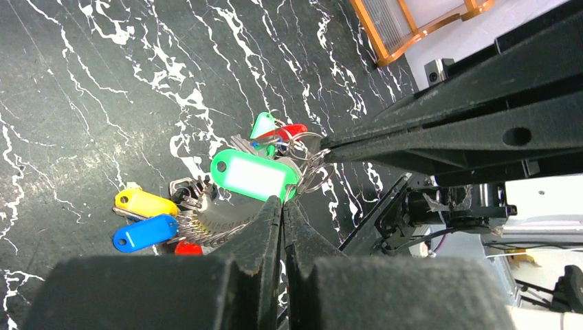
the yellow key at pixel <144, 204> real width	1.8 cm
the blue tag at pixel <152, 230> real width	2.0 cm
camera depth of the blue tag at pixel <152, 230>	23.8 cm
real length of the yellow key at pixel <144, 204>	4.9 cm
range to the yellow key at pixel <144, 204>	24.3 cm
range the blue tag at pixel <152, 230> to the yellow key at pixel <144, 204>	2.3 cm
